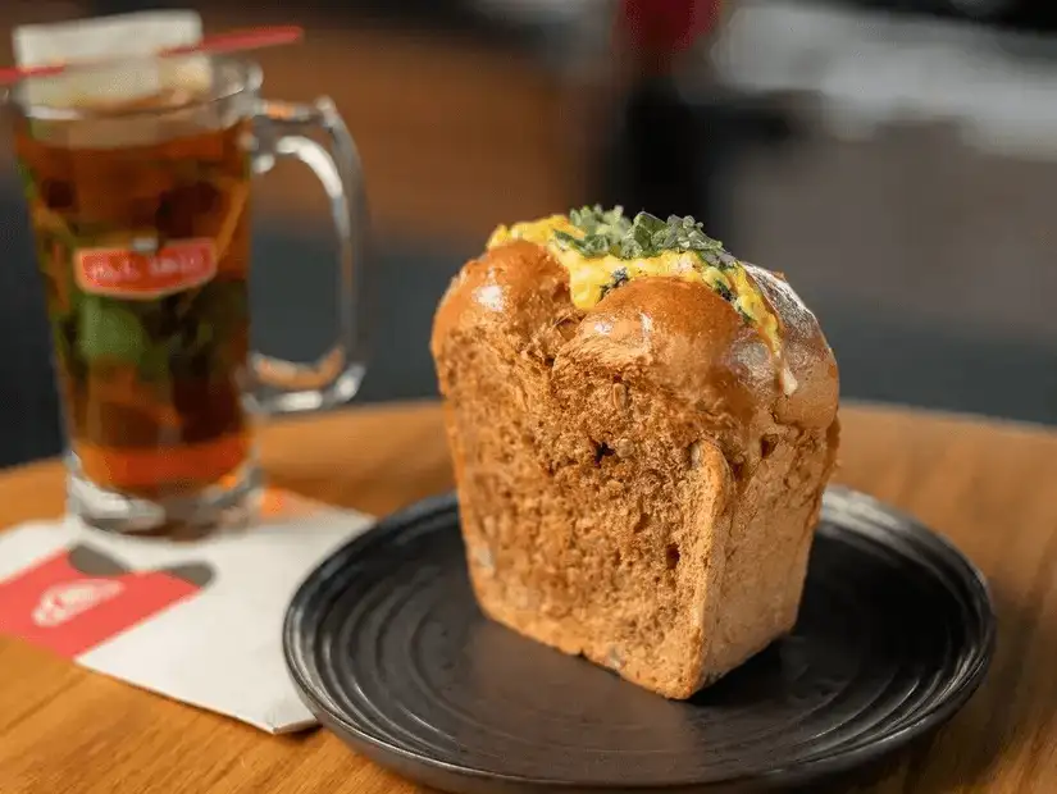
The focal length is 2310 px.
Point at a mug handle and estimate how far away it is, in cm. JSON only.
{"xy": [350, 264], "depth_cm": 77.7}
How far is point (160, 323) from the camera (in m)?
0.713
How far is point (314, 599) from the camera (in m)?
0.652
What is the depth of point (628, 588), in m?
0.638
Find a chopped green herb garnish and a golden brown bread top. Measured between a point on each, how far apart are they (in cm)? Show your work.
Chopped green herb garnish: pixel (639, 236), depth: about 61.9 cm
Golden brown bread top: pixel (651, 336), depth: about 59.4 cm
Offset in the image plane: about 2.8 cm
Depth offset = 61.9 - 59.4 = 2.5 cm
Total distance = sqrt(offset in the image plane^2 + depth offset^2) = sqrt(2.8^2 + 2.5^2) = 3.8 cm
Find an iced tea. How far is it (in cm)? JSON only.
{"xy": [146, 299], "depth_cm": 70.8}
